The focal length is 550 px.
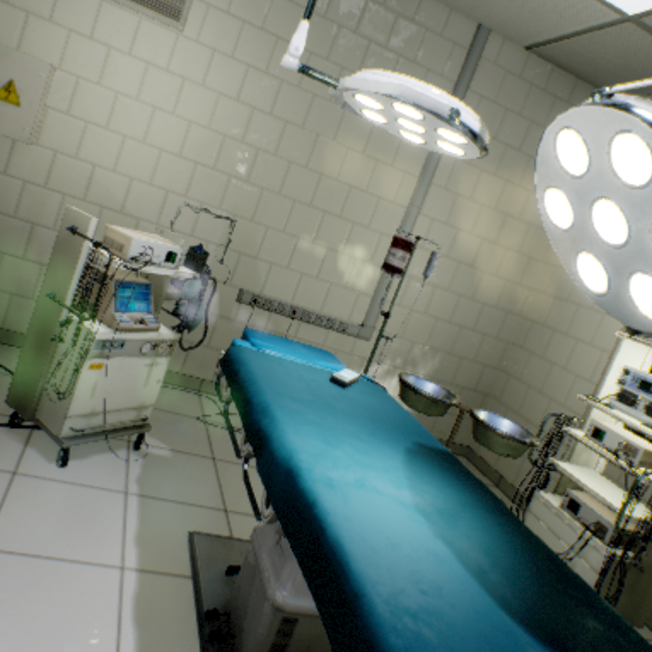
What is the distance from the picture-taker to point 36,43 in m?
3.13

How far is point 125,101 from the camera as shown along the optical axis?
339 centimetres

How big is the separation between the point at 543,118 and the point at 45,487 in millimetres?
4315

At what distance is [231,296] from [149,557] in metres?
2.10

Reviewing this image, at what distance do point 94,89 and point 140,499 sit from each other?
2526mm

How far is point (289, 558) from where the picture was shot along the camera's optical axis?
70.2 inches

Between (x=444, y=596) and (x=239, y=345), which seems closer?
(x=444, y=596)

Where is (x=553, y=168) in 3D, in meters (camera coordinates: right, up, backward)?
(0.63, 0.45, -1.55)

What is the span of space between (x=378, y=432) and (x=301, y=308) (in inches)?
90.0

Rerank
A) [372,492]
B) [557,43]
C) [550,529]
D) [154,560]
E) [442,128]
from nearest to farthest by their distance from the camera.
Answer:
[372,492] → [442,128] → [154,560] → [550,529] → [557,43]

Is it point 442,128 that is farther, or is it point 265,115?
point 265,115

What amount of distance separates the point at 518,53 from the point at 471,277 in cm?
177

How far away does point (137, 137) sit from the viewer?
348 centimetres

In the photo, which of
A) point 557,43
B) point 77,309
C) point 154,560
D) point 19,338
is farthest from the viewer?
point 557,43

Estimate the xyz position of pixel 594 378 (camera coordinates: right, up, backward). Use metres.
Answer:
(1.91, -0.35, -4.12)

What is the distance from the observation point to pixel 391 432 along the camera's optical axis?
2.04 meters

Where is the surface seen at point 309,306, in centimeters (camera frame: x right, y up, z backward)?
(-14, 17, -423)

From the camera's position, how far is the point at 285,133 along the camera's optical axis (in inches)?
149

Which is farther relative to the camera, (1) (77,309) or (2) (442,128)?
(1) (77,309)

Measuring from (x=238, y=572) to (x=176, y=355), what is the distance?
206cm

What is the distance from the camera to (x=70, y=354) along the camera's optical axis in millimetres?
2516

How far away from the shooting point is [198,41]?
3.43 meters

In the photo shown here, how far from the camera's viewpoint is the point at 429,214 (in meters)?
4.32
